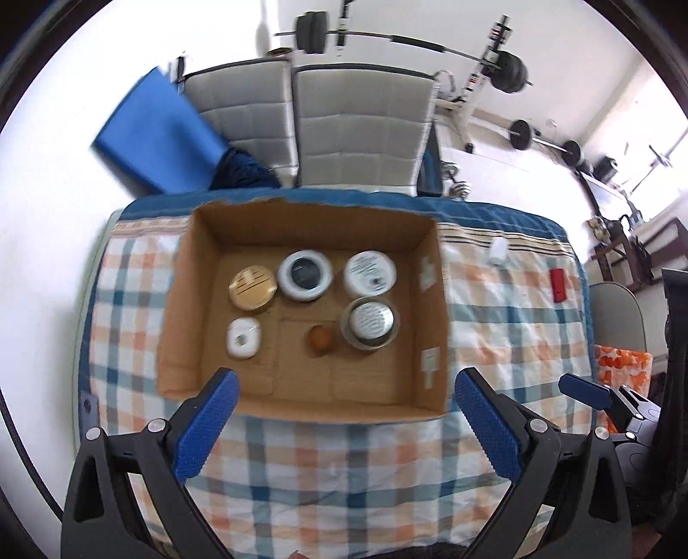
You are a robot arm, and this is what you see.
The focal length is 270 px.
Q: Okay, the box near column 206, row 267 versus the spot at pixel column 545, row 148: which one's closer to the camera?
A: The box near column 206, row 267.
Q: Range to the spot at pixel column 323, row 106?
A: About 59.2 cm.
Q: Is the spot at pixel column 389, row 159 farther from the camera than the spot at pixel column 190, row 459, or is it the other way around?
A: The spot at pixel column 389, row 159.
Q: Is the distance from the camera to the spot at pixel column 222, row 343 greater than the distance to the spot at pixel column 369, row 127? Return a boolean.
A: False
Q: Distance, the box near column 206, row 267 to the spot at pixel column 369, row 127?
A: About 60.6 cm.
Q: Along the viewing direction, how far away is the spot at pixel column 138, row 370?
A: About 33.4 cm.
